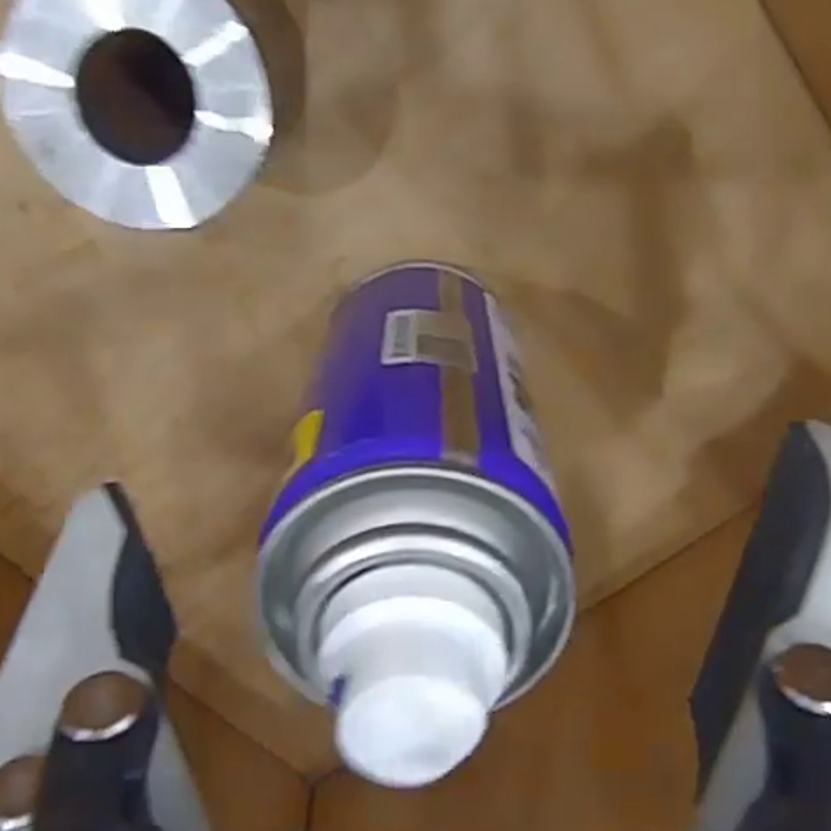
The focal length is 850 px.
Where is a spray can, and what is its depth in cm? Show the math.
Location: (416, 584)
Opposite edges: (257, 569), (553, 482)
Span in the image = √((553 - 257)² + (569 - 482)²) = 309 px
Real span ≈ 4.2 cm
Distance from the camera = focal length · real span / span in the image = 850 · 4.2 / 309 = 11.6 cm
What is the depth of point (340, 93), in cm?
17.1
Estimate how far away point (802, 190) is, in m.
0.185
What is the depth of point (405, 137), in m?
0.176
